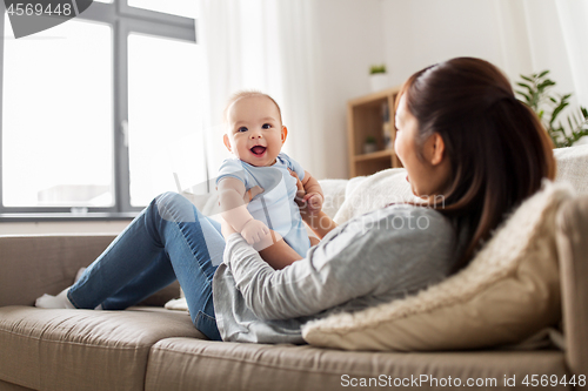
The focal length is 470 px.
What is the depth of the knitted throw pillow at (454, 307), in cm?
62.9
